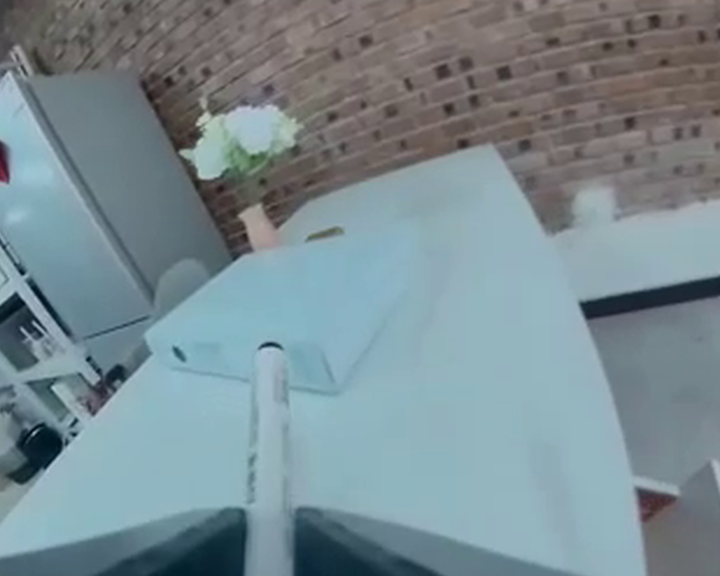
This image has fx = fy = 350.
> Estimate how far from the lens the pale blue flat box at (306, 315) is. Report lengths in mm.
around 327 mm
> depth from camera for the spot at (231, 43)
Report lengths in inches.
around 44.1 in
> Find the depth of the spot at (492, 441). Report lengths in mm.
around 228 mm
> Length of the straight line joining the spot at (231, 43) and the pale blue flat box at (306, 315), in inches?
around 50.4 in
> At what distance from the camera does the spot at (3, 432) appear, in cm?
around 140.9 cm
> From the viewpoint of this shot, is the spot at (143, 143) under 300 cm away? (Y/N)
Y
